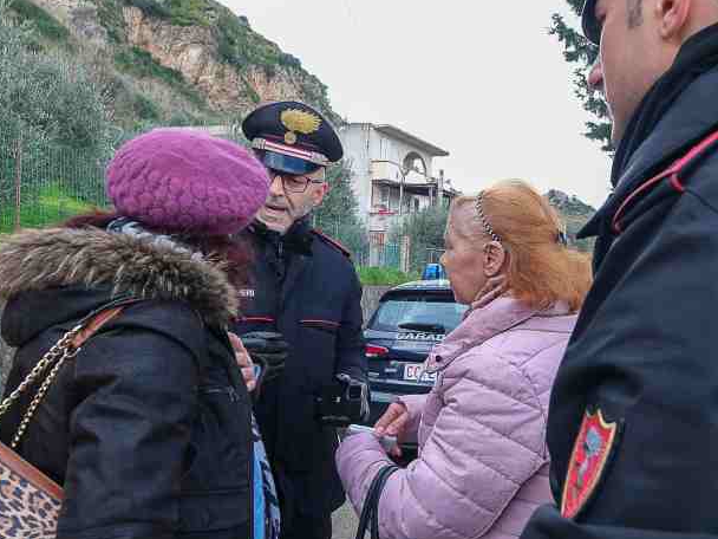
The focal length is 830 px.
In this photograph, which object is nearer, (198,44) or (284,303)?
(284,303)

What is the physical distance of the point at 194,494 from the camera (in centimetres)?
177

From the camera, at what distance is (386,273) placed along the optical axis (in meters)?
18.6

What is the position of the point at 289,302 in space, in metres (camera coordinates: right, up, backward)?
(-0.24, -0.12, -2.96)

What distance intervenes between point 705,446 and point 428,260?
2076cm

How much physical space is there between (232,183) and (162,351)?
1.57 ft

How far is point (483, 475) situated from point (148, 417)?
684 mm

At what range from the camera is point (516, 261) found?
6.60 feet

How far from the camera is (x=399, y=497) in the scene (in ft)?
6.06

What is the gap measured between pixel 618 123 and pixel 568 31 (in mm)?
12904

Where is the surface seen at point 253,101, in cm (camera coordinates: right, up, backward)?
(-566, 915, -4563)

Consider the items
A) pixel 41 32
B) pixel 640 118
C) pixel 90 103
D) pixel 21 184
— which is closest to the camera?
pixel 640 118

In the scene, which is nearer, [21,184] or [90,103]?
[21,184]

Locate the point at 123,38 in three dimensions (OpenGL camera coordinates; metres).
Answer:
(-10.91, 10.76, -39.60)

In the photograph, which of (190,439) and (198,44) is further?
(198,44)

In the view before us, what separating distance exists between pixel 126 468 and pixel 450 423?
0.66 m

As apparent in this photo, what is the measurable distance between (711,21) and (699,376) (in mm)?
473

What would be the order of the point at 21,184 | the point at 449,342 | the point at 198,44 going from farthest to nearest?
the point at 198,44 → the point at 21,184 → the point at 449,342

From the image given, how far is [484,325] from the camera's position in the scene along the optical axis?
6.32 feet

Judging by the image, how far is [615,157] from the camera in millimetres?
1033

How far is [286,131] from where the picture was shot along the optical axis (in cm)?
313

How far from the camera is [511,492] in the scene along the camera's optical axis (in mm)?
1717

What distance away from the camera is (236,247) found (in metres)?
2.02
